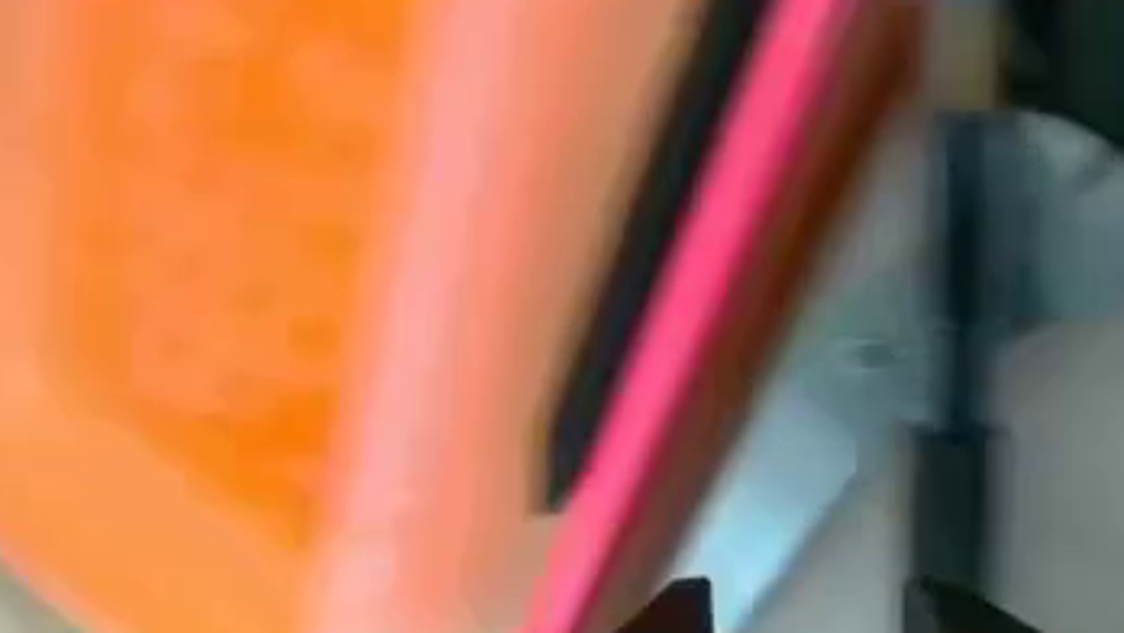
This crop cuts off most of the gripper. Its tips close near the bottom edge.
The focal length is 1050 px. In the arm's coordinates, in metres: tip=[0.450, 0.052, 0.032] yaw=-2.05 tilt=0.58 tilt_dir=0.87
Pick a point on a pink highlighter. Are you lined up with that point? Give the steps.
Pink highlighter: at (825, 79)
Spot straight below the gripper: (902, 547)
Error right in the image ~ -0.010 m
Error up in the image ~ 0.056 m
Image right, in the arm's axes = (cos(yaw), sin(yaw)) = (cos(-2.05), sin(-2.05)) = (-0.461, -0.887)
Image up, in the arm's axes = (-sin(yaw), cos(yaw)) = (0.887, -0.461)
Move = error right * image right + error up * image up = -0.010 * (-0.461, -0.887) + 0.056 * (0.887, -0.461) = (0.054, -0.017) m
New position = tip + move = (0.450, 0.052) + (0.054, -0.017) = (0.504, 0.035) m
Length of the move = sqrt(0.054**2 + (-0.017)**2) = 0.057 m
Lined up (within 0.02 m)? 0.057 >= 0.02, so no
